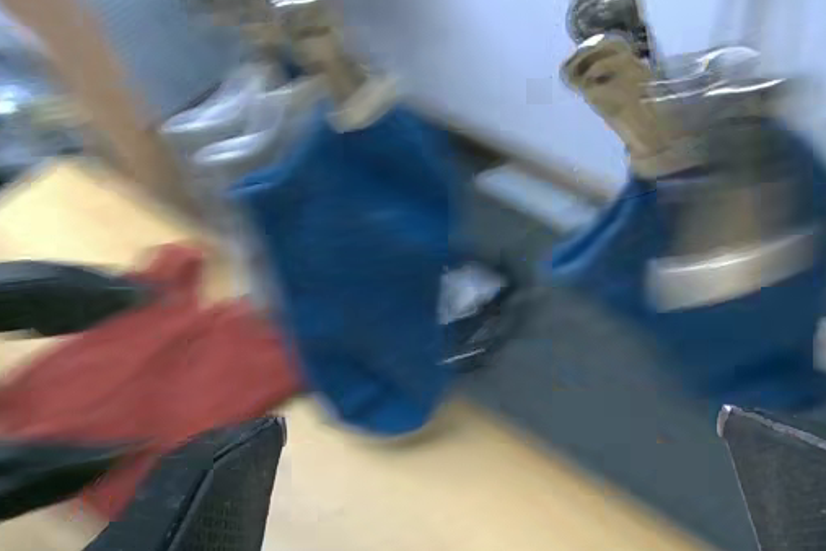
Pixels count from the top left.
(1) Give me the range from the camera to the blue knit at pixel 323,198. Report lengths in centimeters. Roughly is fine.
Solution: Roughly 27 centimeters from the viewpoint.
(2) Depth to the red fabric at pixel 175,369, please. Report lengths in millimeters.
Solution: The camera is 427 millimeters from the red fabric at pixel 175,369.
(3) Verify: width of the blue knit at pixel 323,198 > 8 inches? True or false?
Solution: False.
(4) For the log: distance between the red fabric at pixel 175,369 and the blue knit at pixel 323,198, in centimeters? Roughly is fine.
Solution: Estimated: 22 centimeters.
